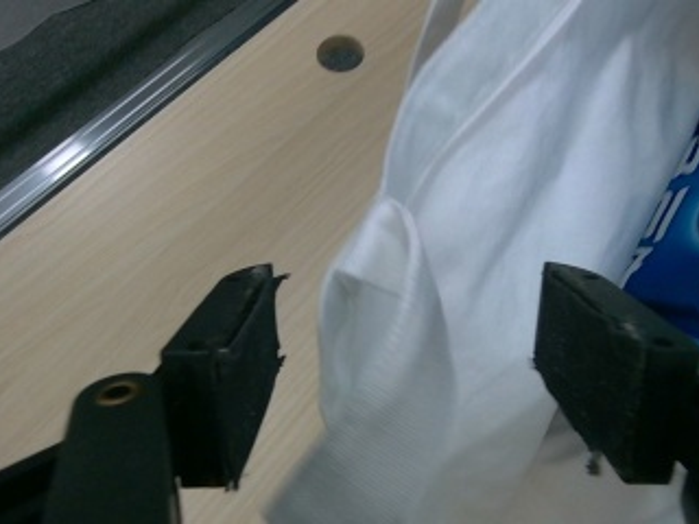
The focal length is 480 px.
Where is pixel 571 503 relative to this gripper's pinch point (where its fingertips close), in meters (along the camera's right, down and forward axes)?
(0.151, 0.173, 0.232)

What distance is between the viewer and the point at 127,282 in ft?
1.370

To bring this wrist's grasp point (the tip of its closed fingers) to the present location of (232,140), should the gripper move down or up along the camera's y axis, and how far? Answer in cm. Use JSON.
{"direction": "up", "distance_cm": 12.5}

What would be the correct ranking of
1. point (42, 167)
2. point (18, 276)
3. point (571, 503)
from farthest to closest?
point (42, 167), point (18, 276), point (571, 503)

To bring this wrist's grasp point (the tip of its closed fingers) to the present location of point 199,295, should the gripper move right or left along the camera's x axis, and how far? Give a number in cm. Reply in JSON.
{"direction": "left", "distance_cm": 14.2}

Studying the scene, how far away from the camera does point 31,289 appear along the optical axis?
42.0 centimetres

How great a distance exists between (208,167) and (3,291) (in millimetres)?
205

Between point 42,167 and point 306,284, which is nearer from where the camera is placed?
point 306,284

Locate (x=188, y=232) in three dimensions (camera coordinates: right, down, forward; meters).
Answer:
(-0.143, -0.026, 0.432)

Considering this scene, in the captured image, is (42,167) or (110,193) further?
(42,167)

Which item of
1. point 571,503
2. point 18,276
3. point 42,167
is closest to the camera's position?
point 571,503

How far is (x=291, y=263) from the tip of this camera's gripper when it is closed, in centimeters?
31.2

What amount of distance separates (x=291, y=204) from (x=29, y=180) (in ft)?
3.633

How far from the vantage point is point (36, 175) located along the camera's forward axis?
4.055 feet

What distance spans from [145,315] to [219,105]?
0.218m

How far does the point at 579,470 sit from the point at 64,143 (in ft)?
4.533

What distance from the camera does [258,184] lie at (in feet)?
1.462

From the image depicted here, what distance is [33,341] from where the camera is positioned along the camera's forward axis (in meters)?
0.403

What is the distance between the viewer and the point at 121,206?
1.456 feet

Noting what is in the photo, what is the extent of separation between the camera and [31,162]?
1.252m

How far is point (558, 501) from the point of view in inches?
13.63

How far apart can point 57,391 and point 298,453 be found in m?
0.200

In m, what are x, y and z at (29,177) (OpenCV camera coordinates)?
(-0.811, -0.214, 1.235)

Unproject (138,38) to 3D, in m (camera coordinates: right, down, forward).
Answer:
(-0.603, -0.643, 1.383)

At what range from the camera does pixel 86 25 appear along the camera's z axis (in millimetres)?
1406

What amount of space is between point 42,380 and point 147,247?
13.4cm

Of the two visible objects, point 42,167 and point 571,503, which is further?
point 42,167
